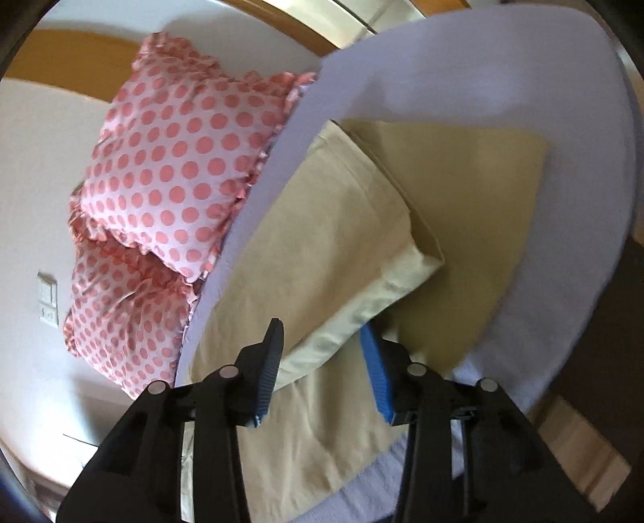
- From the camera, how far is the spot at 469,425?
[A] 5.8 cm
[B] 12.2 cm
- [A]
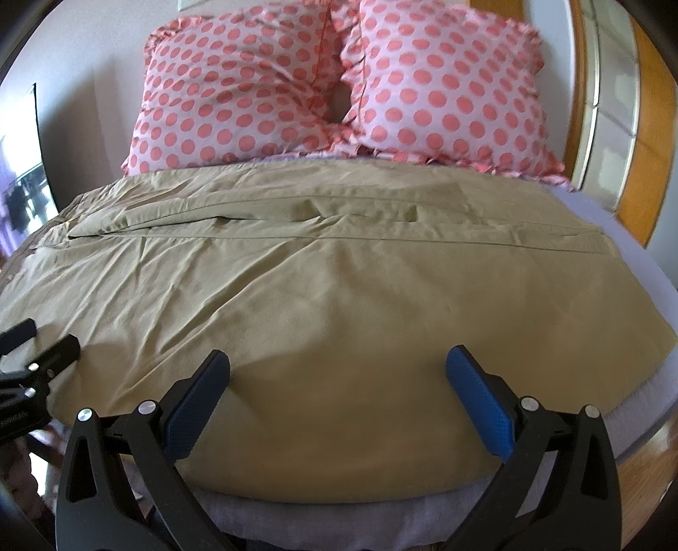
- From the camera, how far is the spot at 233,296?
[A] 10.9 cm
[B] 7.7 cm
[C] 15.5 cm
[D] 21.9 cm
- [C]
